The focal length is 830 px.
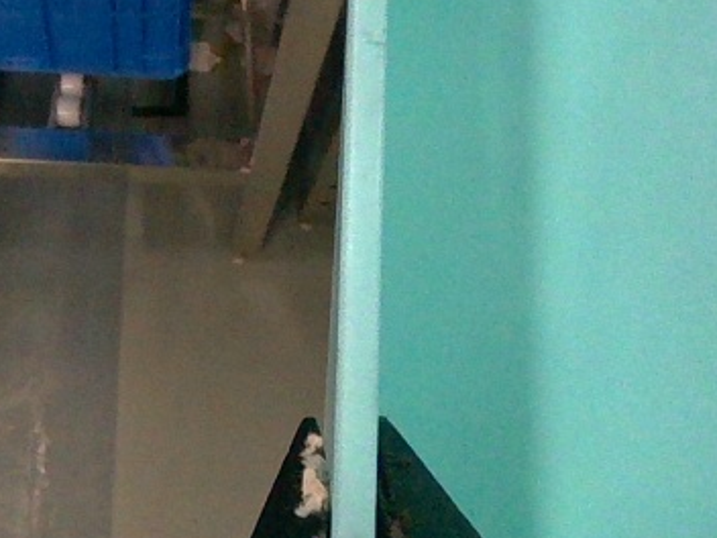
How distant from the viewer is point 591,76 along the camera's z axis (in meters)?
0.194

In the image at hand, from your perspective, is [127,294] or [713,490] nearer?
[713,490]

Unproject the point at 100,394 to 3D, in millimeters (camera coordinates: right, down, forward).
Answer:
(-306, 148, 942)

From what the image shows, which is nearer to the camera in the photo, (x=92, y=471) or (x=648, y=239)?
(x=648, y=239)

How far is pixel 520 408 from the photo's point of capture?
0.180 m

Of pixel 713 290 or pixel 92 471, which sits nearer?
pixel 713 290

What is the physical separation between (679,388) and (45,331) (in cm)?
89.2

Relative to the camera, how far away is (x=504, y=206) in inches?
7.34

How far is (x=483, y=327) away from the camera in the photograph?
0.182m

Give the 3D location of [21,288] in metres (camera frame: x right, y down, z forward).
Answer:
(-0.416, 0.024, 0.968)

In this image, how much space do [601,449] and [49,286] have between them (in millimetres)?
906

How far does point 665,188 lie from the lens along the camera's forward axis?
0.193 meters

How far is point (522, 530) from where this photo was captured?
17.6cm

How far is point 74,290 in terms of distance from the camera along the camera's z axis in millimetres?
981

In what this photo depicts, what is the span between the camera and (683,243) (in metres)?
0.192

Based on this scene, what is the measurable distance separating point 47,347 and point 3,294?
3.50 inches

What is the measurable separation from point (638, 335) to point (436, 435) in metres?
0.050

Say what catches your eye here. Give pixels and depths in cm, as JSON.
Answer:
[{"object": "tub", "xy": [616, 164], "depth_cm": 19.2}]
